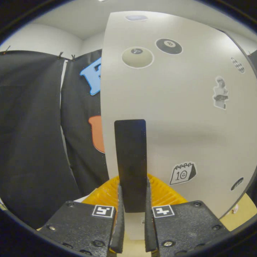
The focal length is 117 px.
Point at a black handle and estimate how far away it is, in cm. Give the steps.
Pixel: (131, 160)
Endpoints: (117, 166), (146, 165)
Apparent span = √((146 − 117)² + (166 − 165)²) = 29 px
Actual span ≈ 3.0 cm
Distance = focal length × actual span / apparent span = 117 × 3.0 / 29 = 12.1 cm
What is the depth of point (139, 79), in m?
0.137
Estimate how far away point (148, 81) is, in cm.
13.7
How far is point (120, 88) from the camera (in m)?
0.139
